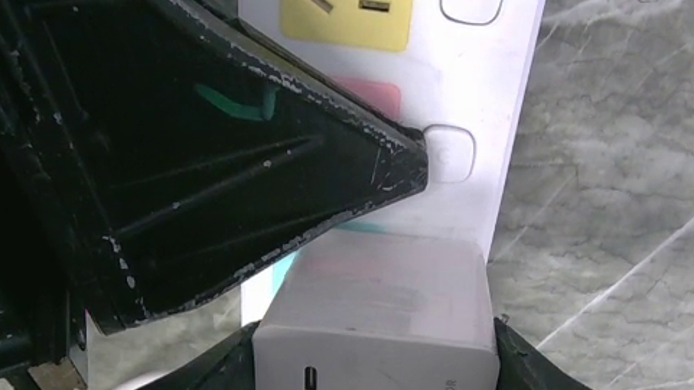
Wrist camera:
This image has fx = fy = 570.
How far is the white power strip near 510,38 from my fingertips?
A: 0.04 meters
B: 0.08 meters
B
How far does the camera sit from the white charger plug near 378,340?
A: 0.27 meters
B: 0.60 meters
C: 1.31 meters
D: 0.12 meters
D
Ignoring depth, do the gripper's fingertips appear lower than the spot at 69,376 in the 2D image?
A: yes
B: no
B
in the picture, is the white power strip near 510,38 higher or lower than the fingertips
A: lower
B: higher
B
